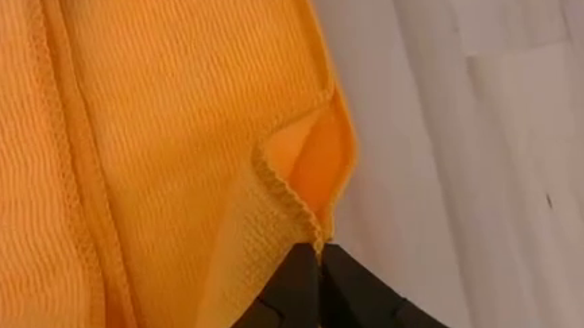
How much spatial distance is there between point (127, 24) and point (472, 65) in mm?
128

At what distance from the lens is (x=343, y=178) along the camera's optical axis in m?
0.149

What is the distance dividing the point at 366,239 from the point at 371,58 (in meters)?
0.067

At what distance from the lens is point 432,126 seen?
16.4cm

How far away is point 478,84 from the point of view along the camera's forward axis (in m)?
0.169

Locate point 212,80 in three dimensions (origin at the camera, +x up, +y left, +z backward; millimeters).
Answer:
(29, 27, -152)

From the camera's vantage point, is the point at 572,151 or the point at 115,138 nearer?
the point at 115,138

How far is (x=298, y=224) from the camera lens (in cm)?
11.6

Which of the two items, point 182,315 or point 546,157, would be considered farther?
point 546,157

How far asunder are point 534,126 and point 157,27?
144mm

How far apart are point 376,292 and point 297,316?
0.017 meters

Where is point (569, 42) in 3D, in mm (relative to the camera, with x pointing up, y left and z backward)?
(48, -109, -175)

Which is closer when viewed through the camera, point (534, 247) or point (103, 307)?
point (103, 307)

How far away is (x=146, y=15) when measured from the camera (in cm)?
15.5

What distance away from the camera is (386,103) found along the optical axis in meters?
0.164

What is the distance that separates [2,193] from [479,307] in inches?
6.59

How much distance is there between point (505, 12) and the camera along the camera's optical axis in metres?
0.175

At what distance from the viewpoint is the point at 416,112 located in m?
0.165

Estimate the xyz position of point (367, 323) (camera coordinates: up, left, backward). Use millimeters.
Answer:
(-25, -12, -67)

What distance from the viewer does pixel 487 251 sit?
0.520 feet

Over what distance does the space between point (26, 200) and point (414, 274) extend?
13.4cm
